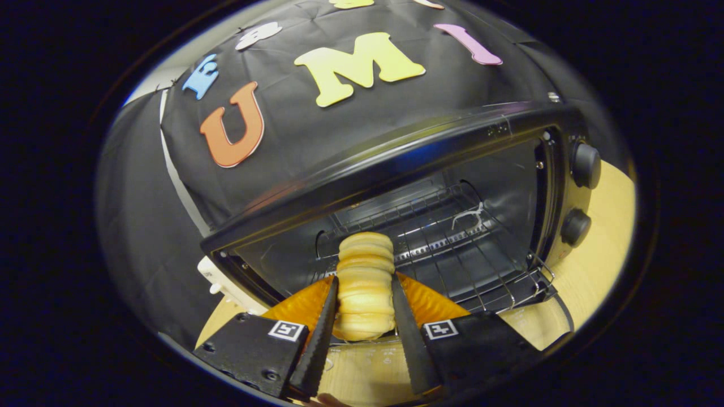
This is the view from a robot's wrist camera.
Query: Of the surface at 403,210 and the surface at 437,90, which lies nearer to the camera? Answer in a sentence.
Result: Comparing how far the surface at 403,210 and the surface at 437,90 are from the camera, the nearer is the surface at 403,210.
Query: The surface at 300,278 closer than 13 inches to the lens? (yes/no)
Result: yes
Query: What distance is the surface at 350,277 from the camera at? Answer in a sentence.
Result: From the look of it, the surface at 350,277 is 5.2 inches from the camera.
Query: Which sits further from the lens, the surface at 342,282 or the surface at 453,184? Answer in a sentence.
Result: For the surface at 453,184 versus the surface at 342,282, the deeper object is the surface at 453,184.
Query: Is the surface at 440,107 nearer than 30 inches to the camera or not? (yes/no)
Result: yes
